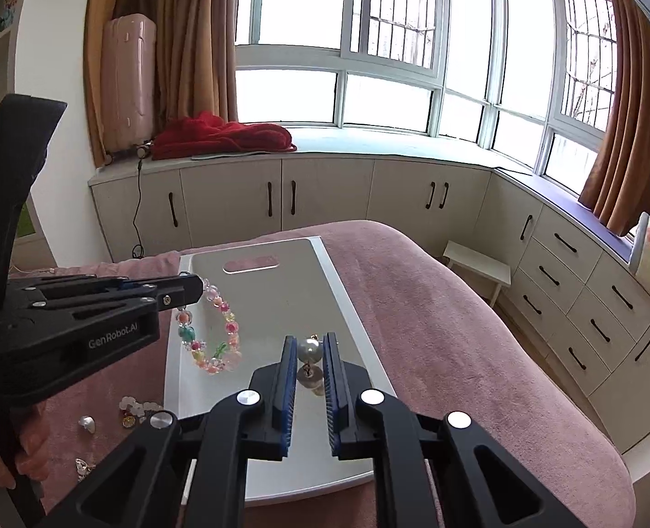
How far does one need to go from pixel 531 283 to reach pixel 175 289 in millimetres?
1377

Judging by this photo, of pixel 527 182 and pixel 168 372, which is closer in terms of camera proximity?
pixel 168 372

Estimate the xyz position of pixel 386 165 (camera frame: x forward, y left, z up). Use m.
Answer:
(1.032, -0.241, 0.384)

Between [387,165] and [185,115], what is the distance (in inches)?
34.12

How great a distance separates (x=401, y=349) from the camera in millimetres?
330

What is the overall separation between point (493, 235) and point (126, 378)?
151.2 cm

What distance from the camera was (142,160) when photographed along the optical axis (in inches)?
32.58

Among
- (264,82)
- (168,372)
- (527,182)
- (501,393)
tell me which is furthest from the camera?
(264,82)

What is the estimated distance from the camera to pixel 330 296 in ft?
0.970

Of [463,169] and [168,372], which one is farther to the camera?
[463,169]

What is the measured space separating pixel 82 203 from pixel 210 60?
773 millimetres

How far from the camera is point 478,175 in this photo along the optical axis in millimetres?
1188

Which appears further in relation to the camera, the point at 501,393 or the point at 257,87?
the point at 257,87

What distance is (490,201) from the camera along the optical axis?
1.239 meters

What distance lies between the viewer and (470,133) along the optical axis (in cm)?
175.8

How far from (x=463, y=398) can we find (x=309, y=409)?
17.5 centimetres

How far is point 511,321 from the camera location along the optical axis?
115.3 cm

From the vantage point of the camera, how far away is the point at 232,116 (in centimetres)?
118.1

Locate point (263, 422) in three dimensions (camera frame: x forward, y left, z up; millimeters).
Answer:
(69, 17, -44)

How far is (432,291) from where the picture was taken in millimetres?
408

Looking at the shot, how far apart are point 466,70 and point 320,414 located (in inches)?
85.22

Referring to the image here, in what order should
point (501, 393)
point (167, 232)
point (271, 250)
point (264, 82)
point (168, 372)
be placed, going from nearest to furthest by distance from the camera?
point (168, 372)
point (501, 393)
point (271, 250)
point (167, 232)
point (264, 82)

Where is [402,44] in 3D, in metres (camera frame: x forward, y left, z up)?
(1.275, -0.488, 1.332)
